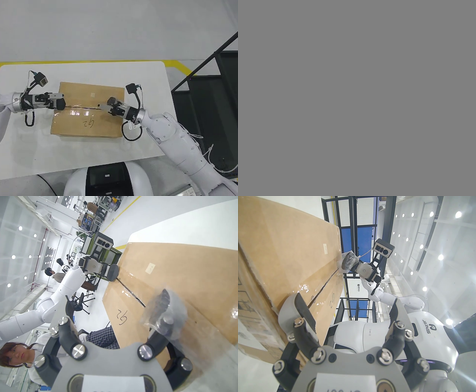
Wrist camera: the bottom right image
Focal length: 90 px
the depth at pixel [286, 353], in millimetres? A rough figure will do.
70
the depth at the dark slit at [324, 285], in millimetres? A rough figure will do.
202
the depth at pixel [441, 302], in millimetres? A rough figure will do.
3377
the depth at pixel [368, 225], in millimetres? A rough figure will do.
2361
the depth at pixel [440, 339], in millimetres? A rough figure will do.
355
